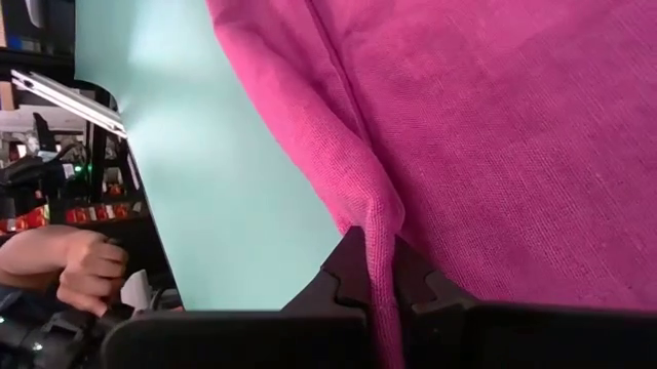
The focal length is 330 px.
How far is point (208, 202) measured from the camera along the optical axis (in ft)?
0.945

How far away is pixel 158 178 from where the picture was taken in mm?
367

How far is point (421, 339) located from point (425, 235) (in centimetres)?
6.7

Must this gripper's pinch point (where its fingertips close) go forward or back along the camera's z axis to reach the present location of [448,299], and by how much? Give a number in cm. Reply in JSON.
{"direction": "back", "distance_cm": 4.8}

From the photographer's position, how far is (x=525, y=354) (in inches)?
1.38

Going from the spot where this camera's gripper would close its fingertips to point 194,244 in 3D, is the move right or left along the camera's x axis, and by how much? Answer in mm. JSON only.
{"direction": "left", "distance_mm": 139}

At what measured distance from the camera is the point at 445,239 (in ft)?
0.380

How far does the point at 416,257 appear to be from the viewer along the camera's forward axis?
0.265 ft

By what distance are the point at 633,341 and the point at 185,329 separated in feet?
0.154

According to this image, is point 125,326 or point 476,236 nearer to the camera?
point 125,326

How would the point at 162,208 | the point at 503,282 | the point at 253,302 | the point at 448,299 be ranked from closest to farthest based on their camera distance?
1. the point at 448,299
2. the point at 503,282
3. the point at 253,302
4. the point at 162,208

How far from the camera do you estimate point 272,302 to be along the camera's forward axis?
8.91 inches

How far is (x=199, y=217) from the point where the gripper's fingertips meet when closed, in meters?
0.233

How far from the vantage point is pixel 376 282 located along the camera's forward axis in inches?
3.03

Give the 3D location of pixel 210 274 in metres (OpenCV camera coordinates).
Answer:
(-0.106, 0.077, 0.290)

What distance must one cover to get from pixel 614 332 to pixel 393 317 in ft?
0.138

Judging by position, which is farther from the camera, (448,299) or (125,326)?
(448,299)

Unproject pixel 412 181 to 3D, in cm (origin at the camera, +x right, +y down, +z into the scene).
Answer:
(3.0, -0.1, 12.4)

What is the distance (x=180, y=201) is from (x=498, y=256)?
304 mm

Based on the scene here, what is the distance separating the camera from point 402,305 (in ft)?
0.215

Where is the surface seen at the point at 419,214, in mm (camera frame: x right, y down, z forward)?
(32, 11, 121)

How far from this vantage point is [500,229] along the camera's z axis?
0.354ft

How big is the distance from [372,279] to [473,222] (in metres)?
0.054

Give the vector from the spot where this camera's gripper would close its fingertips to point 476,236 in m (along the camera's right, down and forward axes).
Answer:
(0.038, -0.002, 0.002)

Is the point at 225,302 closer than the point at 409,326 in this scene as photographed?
No

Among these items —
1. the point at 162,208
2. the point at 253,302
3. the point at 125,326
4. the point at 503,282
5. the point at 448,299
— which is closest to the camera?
the point at 125,326

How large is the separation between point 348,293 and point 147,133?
1.321 ft
